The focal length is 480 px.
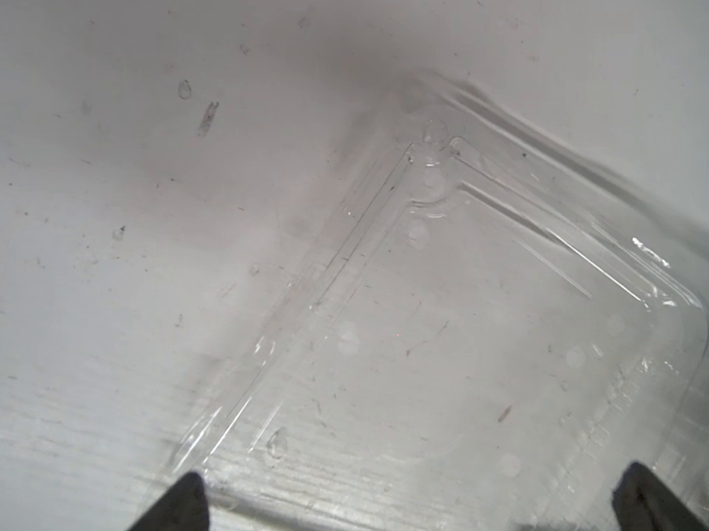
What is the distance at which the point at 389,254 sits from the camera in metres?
0.178

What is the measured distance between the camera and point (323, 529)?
192 millimetres

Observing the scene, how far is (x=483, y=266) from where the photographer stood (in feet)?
0.607

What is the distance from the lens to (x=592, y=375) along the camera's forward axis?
203 mm

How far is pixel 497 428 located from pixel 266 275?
0.367ft

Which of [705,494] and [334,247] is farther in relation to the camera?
[705,494]

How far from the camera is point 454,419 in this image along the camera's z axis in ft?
0.637

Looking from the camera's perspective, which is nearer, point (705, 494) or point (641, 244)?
point (641, 244)

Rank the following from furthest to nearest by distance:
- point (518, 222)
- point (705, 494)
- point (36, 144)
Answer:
point (705, 494) > point (518, 222) > point (36, 144)

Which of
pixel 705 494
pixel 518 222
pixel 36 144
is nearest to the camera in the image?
pixel 36 144

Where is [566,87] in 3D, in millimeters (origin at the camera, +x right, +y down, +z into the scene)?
(85, -67, 178)

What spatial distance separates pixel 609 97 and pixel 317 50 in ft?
0.393

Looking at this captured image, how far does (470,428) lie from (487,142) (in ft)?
0.356

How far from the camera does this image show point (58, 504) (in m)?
0.174

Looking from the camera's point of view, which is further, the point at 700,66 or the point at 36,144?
the point at 700,66

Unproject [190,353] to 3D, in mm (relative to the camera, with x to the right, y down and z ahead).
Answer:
(-55, 27, 172)

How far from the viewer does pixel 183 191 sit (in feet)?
0.532

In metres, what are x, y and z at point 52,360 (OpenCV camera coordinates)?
(-0.094, 0.027, 0.165)

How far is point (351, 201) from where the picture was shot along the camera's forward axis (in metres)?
0.172

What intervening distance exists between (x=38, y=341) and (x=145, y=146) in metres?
0.066

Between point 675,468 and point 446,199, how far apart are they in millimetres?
170

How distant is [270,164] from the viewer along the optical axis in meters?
0.165

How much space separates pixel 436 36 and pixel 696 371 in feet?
0.614
